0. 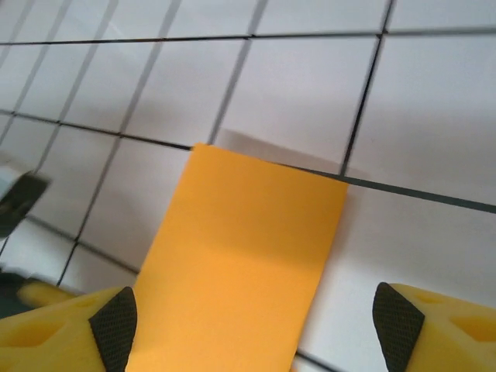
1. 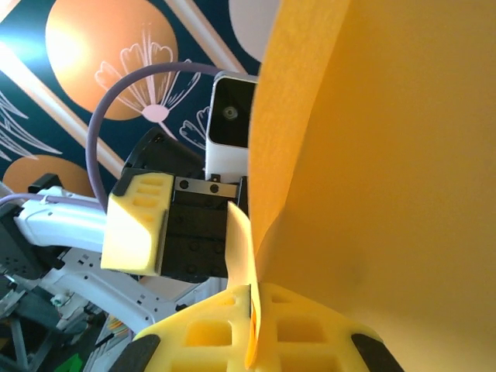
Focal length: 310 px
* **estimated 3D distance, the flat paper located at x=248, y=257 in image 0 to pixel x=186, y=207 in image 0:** 5.1 centimeters
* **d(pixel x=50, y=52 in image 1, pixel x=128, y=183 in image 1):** 63.4 centimeters
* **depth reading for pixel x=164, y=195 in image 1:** 15.6 centimeters
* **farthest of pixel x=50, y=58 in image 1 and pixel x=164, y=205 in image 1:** pixel x=50, y=58 in image 1
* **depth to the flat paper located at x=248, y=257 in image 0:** 17.8 centimeters
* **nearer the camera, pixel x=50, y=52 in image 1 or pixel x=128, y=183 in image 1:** pixel x=128, y=183 in image 1
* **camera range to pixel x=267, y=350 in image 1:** 5.9 centimeters
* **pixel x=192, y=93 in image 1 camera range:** 66.5 centimeters
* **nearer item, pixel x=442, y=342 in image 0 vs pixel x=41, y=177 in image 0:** pixel x=442, y=342 in image 0
